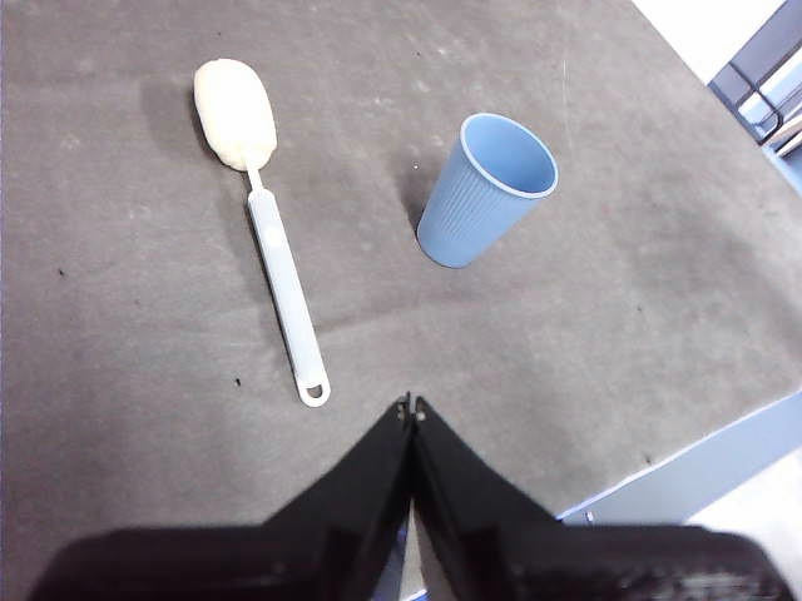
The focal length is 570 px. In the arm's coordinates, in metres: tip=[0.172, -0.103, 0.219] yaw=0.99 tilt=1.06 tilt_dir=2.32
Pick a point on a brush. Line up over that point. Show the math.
Brush: at (270, 239)
Going straight down, the gripper lands at: (248, 593)
Offset right in the image: about -0.026 m (as if seen from straight overhead; perspective puts the point's pixel right of the landing spot)
Offset up in the image: about 0.215 m
Image right, in the arm's axes = (cos(yaw), sin(yaw)) = (cos(0.99), sin(0.99)) = (0.549, 0.836)
Image up, in the arm's axes = (-sin(yaw), cos(yaw)) = (-0.836, 0.549)
Move = offset right * image right + offset up * image up = -0.026 * (0.549, 0.836) + 0.215 * (-0.836, 0.549) = (-0.194, 0.096) m
Goal = tip + move = (0.172, -0.103) + (-0.194, 0.096) = (-0.022, -0.007) m
Length of the move = sqrt((-0.194)^2 + 0.096^2) = 0.216 m
Lined up already (within 0.02 m)? 0.216 >= 0.02, so no
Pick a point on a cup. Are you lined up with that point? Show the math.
Cup: at (488, 190)
Going straight down, the gripper lands at: (248, 593)
Offset right in the image: about 0.107 m
Offset up in the image: about 0.242 m
Image right, in the arm's axes = (cos(yaw), sin(yaw)) = (cos(0.99), sin(0.99)) = (0.549, 0.836)
Image up, in the arm's axes = (-sin(yaw), cos(yaw)) = (-0.836, 0.549)
Move = offset right * image right + offset up * image up = 0.107 * (0.549, 0.836) + 0.242 * (-0.836, 0.549) = (-0.144, 0.222) m
Goal = tip + move = (0.172, -0.103) + (-0.144, 0.222) = (0.028, 0.119) m
Length of the move = sqrt((-0.144)^2 + 0.222^2) = 0.265 m
Lined up (within 0.02 m)? 0.265 >= 0.02, so no
